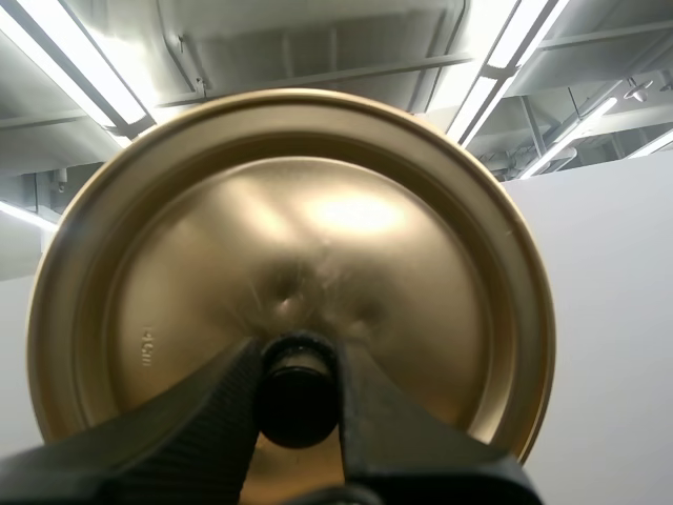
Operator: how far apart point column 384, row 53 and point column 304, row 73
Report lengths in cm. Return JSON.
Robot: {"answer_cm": 43.8}
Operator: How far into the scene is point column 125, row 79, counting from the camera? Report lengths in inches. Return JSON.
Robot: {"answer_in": 73.4}
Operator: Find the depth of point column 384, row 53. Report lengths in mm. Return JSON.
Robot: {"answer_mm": 2163}
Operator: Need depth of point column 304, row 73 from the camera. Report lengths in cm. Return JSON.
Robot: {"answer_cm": 219.1}
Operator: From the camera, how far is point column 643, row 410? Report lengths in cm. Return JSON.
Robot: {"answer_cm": 39.4}
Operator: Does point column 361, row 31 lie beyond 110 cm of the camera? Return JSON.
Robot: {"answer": true}
